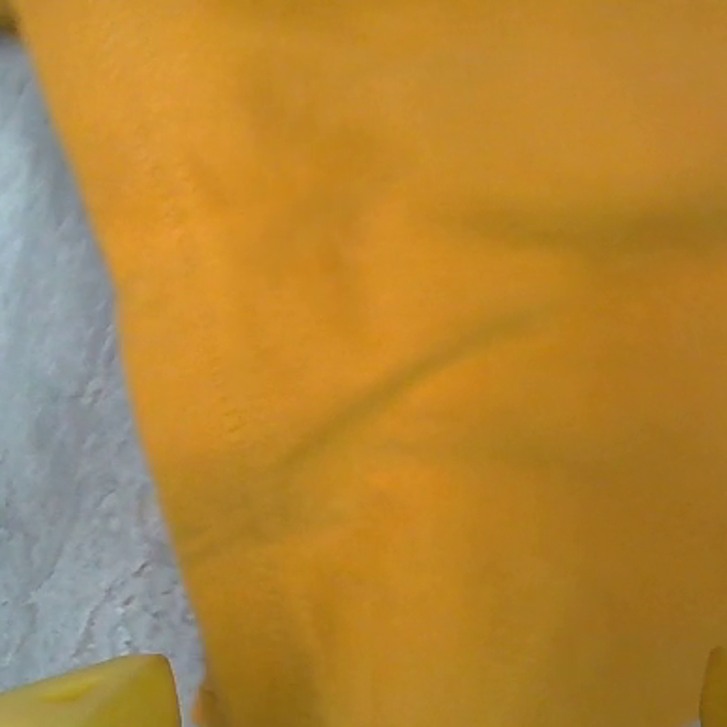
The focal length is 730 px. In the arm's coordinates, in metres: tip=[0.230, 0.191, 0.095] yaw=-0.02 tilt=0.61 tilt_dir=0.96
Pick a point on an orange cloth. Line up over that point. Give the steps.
Orange cloth: pixel (574, 304)
Where the gripper would land: (325, 593)
Offset right in the image ≈ 0.063 m
Offset up in the image ≈ 0.065 m
Image right, in the arm's axes = (cos(yaw), sin(yaw)) = (cos(-0.02), sin(-0.02)) = (1.000, -0.020)
Image up, in the arm's axes = (-sin(yaw), cos(yaw)) = (0.020, 1.000)
Move = offset right · image right + offset up · image up = 0.063 · (1.000, -0.020) + 0.065 · (0.020, 1.000) = (0.064, 0.064) m
Target = tip + move = (0.230, 0.191) + (0.064, 0.064) = (0.294, 0.255) m
Distance to move = √(0.064² + 0.064²) = 0.091 m
Lined up to begin with (within 0.02 m)? 0.091 ≥ 0.02, so no
